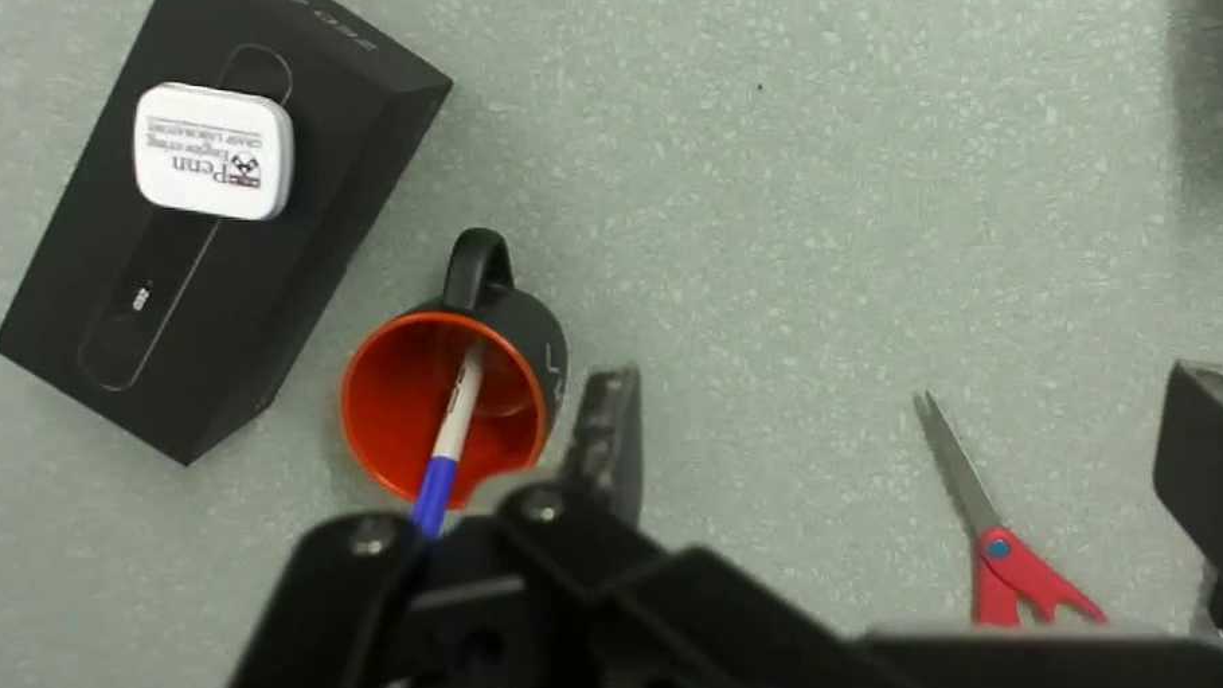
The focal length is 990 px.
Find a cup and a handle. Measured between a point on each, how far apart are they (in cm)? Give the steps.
Cup: pixel (399, 376), depth ≈ 45.5 cm
Handle: pixel (477, 273), depth ≈ 41.4 cm
Offset across the image ≈ 6.6 cm
Depth offset = 45.5 - 41.4 = 4.1 cm
Distance = √(offset across the image² + depth offset²) = √(6.6² + 4.1²) = 7.8 cm
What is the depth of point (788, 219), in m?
0.469
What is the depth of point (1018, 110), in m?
0.448
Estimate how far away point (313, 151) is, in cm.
40.4
